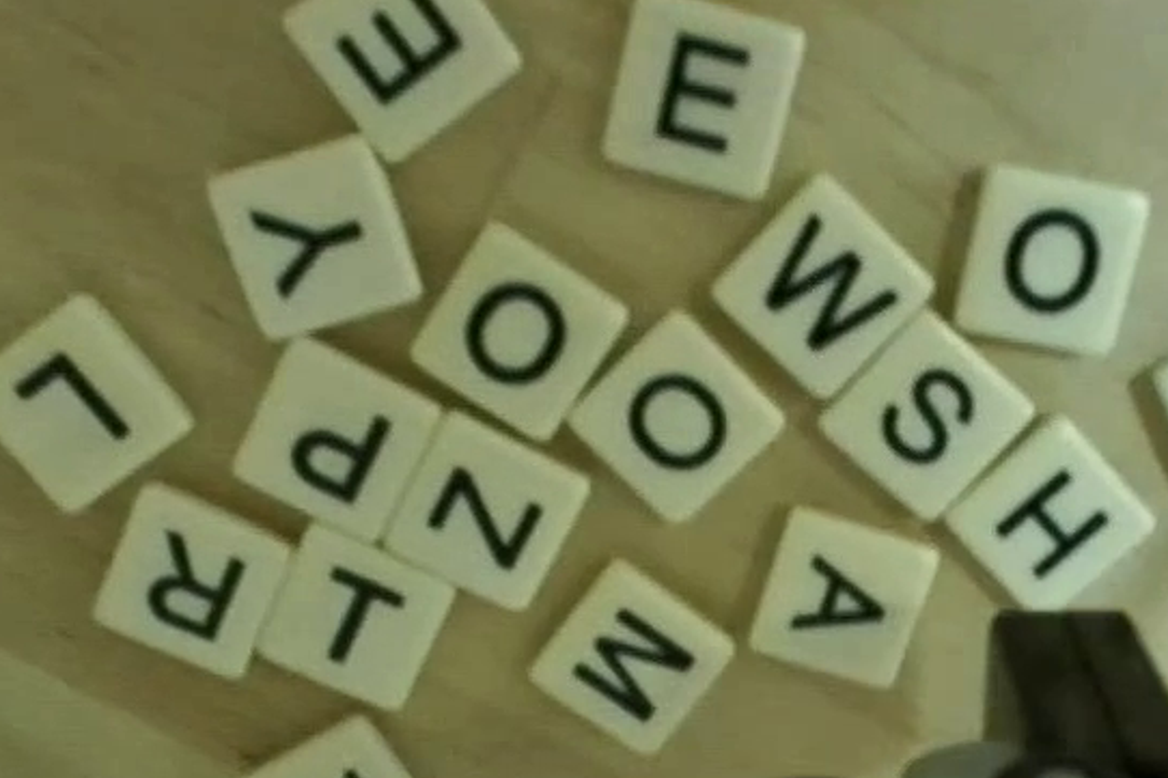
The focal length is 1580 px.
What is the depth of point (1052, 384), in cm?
18.7
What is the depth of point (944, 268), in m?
0.183
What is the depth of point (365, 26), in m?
0.168
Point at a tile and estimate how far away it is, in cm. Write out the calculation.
Pixel: (72, 397)
Endpoints: (21, 337), (131, 472)
Size in pixels = √((131 - 21)² + (472 - 337)²) = 174 px
Real size ≈ 1.9 cm
Distance = focal length × real size / size in pixels = 1580 × 1.9 / 174 = 17.3 cm
